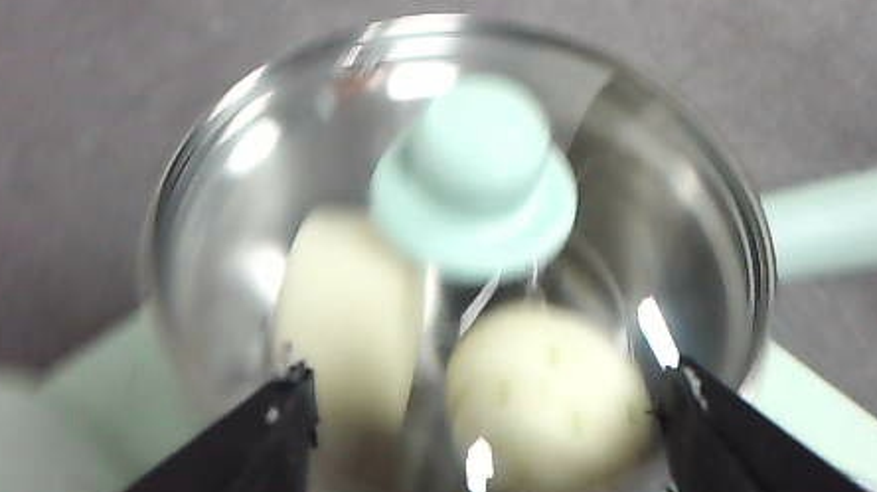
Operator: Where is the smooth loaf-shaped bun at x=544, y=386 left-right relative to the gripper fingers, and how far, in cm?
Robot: Right by 1.4 cm
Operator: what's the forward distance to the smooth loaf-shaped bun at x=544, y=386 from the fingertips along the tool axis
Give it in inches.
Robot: 3.3 in
